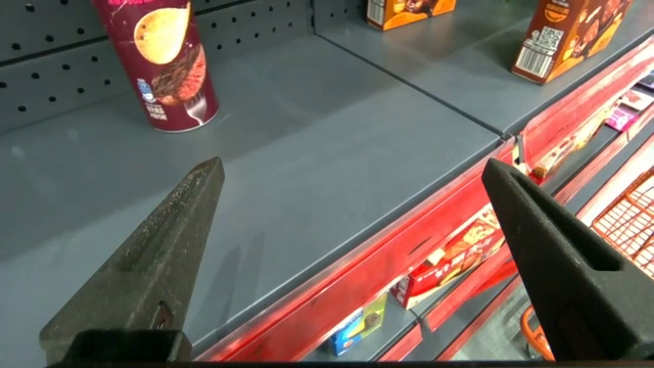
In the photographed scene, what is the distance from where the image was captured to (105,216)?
23.6 centimetres

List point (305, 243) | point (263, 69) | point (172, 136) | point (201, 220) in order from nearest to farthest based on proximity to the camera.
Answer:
point (201, 220)
point (305, 243)
point (172, 136)
point (263, 69)

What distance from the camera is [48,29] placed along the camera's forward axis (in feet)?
0.94

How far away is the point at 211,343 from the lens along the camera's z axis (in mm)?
179

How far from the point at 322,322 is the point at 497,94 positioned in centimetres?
26.9

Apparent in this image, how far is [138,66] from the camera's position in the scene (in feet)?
0.84

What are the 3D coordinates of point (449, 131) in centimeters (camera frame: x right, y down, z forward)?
(10.7, -5.2, 28.8)

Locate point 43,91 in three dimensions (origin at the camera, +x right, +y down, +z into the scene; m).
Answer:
(-0.250, -0.089, 0.297)

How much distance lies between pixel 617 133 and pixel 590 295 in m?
1.03

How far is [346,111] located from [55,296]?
24.6 cm

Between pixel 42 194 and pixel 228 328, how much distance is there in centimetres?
18.7

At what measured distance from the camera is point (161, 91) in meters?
0.27

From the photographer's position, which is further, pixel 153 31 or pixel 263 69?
pixel 263 69

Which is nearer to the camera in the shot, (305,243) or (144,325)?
(144,325)

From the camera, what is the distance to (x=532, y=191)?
102mm

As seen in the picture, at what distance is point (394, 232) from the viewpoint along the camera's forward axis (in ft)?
0.76

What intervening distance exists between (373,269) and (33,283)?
0.21 metres

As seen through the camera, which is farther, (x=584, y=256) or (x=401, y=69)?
(x=401, y=69)

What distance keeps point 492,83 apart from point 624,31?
0.23 m

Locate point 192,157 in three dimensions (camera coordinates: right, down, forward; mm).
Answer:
(-107, -27, 272)

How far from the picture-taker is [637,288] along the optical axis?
7.2cm

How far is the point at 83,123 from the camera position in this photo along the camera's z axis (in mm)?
304

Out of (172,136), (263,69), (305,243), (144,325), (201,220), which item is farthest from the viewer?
(263,69)
